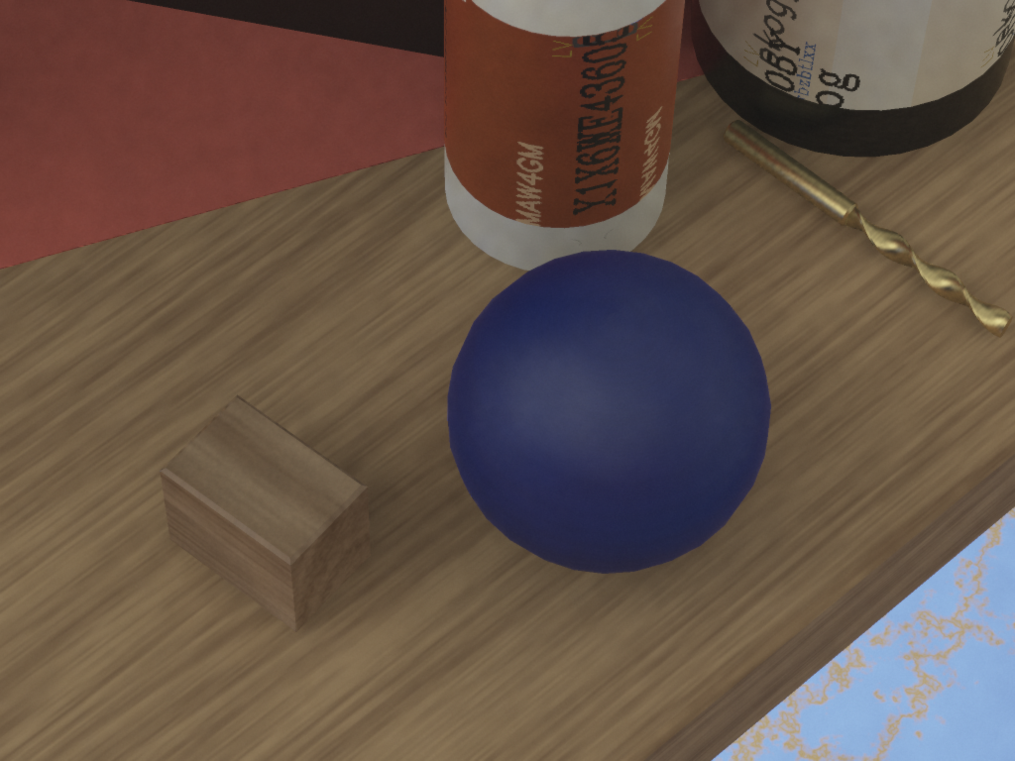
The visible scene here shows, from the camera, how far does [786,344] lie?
58.2 cm

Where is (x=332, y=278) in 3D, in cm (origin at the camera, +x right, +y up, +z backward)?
(-3.4, 1.9, -58.9)

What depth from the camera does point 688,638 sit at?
0.55 metres

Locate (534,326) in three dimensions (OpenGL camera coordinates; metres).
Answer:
(0.005, 0.009, -0.519)

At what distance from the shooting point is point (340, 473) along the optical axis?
535 millimetres

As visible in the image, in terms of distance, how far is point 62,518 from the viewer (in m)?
0.56

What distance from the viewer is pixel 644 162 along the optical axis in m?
0.57

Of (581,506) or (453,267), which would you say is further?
(453,267)

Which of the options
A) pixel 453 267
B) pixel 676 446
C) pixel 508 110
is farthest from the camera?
pixel 453 267

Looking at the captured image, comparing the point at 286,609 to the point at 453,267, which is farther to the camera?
the point at 453,267

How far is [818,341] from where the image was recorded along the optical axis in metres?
0.58

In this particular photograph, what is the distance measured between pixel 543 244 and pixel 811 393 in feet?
0.19

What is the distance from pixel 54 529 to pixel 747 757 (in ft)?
3.31

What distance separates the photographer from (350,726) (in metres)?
0.54

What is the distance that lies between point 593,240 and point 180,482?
0.322ft

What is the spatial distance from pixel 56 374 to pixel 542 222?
0.313 ft

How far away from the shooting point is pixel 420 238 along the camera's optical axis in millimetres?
595

